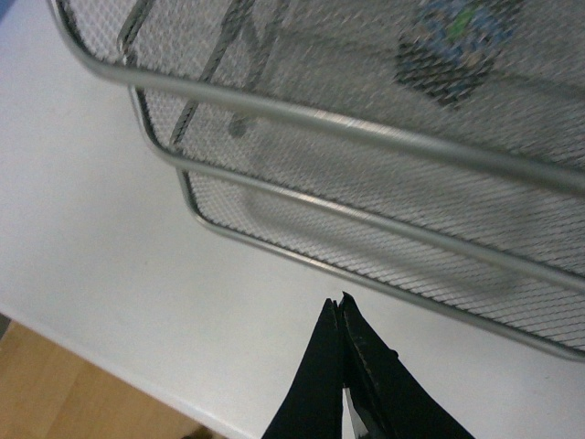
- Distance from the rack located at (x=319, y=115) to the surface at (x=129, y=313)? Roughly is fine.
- Approx. 9 in.
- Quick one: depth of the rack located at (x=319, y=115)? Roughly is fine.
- Approx. 4 in.
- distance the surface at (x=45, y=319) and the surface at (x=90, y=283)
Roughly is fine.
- Approx. 2 in.
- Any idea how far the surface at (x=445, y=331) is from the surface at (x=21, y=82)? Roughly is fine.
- Approx. 17 in.
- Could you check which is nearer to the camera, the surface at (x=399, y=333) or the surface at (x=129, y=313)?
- The surface at (x=399, y=333).
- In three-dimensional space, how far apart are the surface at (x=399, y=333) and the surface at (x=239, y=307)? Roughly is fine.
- Approx. 4 in.
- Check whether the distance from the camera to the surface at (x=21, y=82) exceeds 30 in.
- No.
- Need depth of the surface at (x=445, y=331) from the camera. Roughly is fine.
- Approx. 9 in.
